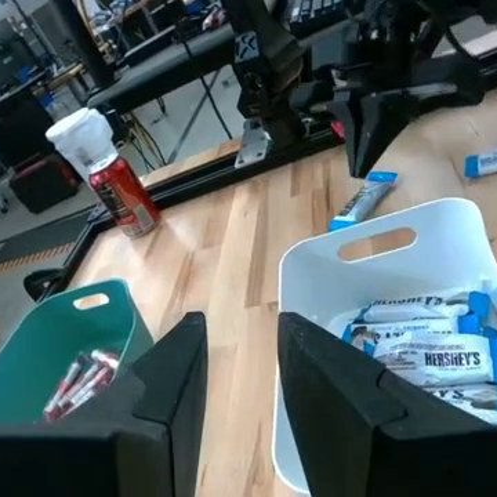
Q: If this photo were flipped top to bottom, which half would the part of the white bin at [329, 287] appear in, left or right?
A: Right
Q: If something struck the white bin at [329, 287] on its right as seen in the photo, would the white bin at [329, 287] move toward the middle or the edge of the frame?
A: The middle
